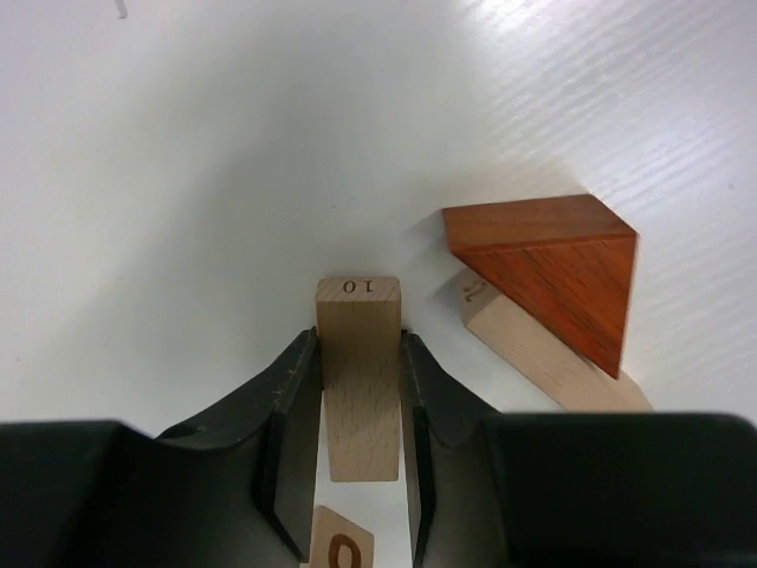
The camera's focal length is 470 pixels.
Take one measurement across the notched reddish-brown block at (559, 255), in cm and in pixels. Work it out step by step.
Physical span ≈ 3.3 cm
Edges: (521, 305), (601, 204)
Span in the image = √((601 − 521)² + (305 − 204)²) = 129 px
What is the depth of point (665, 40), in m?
0.106
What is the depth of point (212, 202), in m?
0.129
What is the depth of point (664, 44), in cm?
10.6
